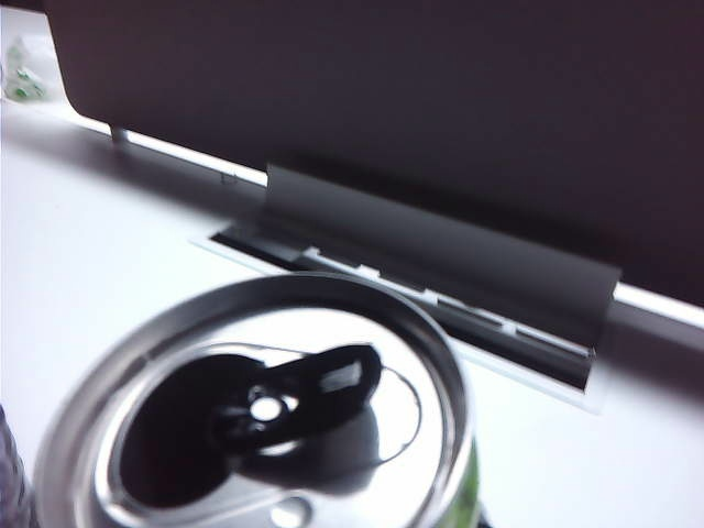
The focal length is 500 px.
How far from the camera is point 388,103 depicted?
465mm

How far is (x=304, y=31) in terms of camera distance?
48.1 centimetres

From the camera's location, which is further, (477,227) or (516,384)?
(477,227)

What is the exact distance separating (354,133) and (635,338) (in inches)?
12.24

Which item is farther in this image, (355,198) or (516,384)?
(355,198)

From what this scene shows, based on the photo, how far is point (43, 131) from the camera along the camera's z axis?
2.463 feet

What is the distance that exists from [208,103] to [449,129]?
0.30m

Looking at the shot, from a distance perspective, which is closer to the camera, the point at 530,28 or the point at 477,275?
the point at 530,28

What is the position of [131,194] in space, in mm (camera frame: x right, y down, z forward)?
(-264, -80, 585)

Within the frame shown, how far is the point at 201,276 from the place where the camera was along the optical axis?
1.472 feet

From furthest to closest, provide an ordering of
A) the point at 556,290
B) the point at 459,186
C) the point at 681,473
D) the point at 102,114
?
the point at 102,114 → the point at 459,186 → the point at 556,290 → the point at 681,473

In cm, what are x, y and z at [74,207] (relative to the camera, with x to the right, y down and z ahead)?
(-31.0, -6.0, 55.0)

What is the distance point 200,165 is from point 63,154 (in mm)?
188

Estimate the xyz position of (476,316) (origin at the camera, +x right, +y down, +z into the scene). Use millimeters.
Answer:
(100, 45, 421)

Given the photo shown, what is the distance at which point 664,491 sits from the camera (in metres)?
0.29

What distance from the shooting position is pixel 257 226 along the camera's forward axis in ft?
1.74

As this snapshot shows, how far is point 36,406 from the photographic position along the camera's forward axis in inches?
12.42

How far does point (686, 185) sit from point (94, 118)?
0.72 metres

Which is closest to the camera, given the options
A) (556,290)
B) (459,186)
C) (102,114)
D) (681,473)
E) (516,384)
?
(681,473)

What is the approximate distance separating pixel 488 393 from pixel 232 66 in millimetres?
425

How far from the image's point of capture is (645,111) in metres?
0.36

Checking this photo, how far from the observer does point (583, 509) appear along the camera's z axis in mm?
278

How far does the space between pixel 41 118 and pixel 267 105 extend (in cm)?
48.8
